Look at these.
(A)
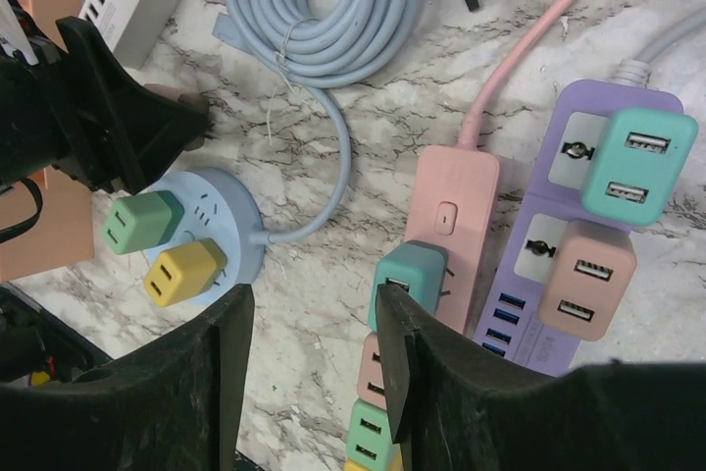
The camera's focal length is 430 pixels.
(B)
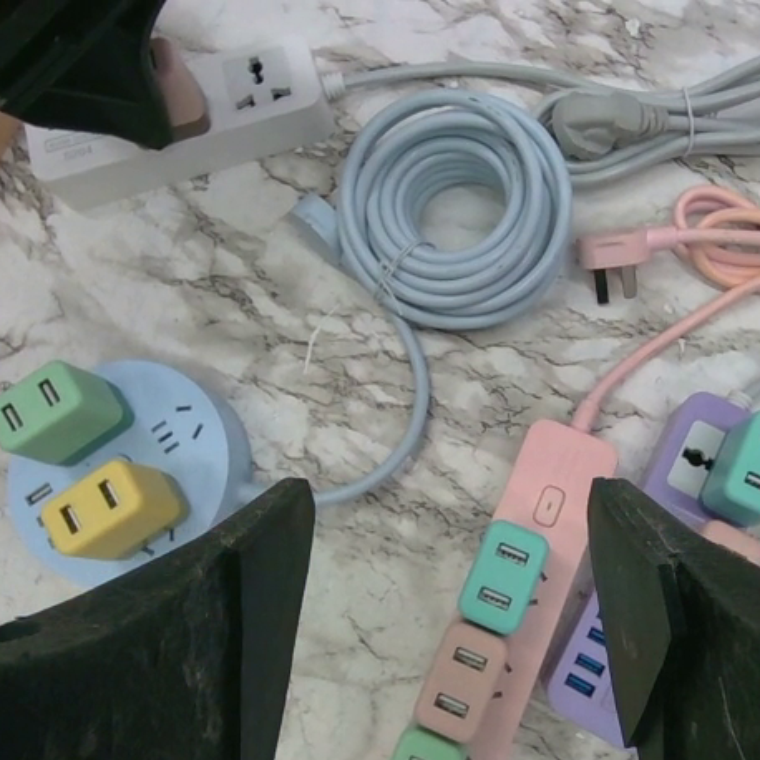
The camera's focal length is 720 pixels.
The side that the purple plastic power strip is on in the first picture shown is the right.
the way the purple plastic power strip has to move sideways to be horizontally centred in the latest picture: left.
